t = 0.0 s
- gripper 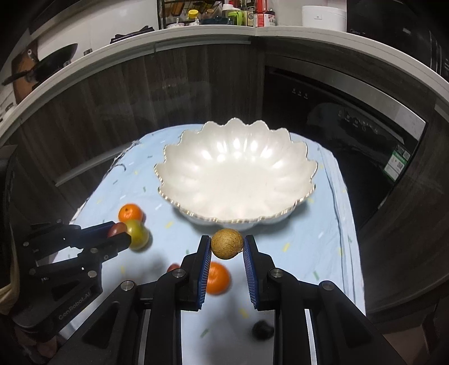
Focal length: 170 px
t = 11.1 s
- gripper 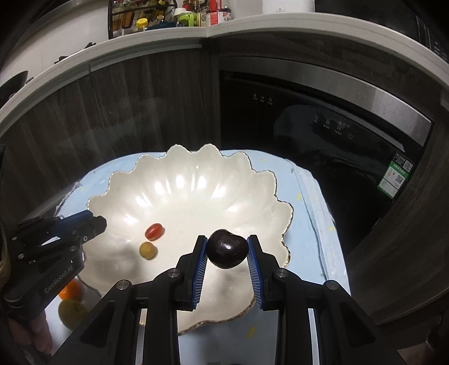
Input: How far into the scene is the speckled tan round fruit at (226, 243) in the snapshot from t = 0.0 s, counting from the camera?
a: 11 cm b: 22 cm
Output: a: 11 cm
